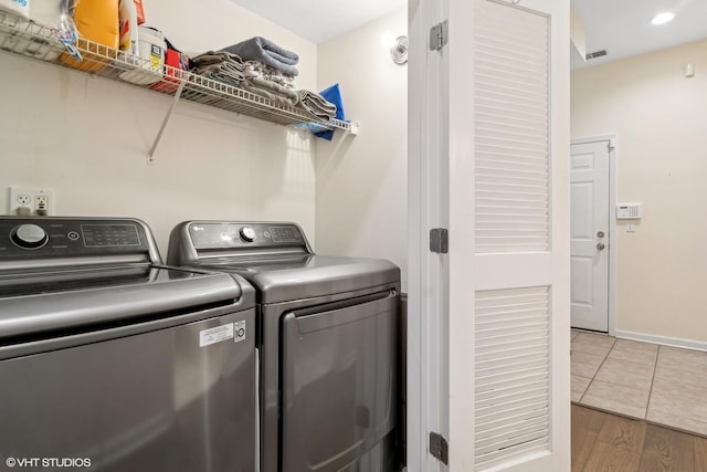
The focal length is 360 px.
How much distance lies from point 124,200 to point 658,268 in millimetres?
4243

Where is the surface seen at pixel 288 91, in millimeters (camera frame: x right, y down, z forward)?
(-295, -662, 1640)

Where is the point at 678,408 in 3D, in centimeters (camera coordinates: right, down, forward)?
(190, 101, 210)

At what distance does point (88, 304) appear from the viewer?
2.31 ft

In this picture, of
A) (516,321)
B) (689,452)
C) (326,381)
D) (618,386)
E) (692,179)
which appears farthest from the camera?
(692,179)

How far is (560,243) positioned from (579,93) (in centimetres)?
315

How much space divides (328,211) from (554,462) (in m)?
1.62

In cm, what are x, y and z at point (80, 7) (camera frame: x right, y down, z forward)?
(-88, -74, 115)

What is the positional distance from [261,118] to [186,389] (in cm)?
151

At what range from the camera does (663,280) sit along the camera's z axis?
331 cm

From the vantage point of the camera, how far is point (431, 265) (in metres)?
1.30

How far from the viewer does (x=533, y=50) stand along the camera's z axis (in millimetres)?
1410

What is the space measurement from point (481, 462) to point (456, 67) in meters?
1.42

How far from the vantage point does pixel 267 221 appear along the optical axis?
1.89 meters

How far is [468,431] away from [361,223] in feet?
3.76

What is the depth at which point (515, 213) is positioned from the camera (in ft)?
4.49

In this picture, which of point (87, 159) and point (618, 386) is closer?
point (87, 159)

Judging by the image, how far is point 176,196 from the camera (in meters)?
1.66

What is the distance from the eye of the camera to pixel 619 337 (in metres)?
3.53

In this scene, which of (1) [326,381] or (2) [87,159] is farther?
(2) [87,159]

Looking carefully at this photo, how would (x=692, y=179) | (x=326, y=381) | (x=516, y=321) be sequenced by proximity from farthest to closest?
1. (x=692, y=179)
2. (x=516, y=321)
3. (x=326, y=381)

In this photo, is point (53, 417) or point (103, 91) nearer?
point (53, 417)

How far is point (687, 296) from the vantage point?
10.5 feet
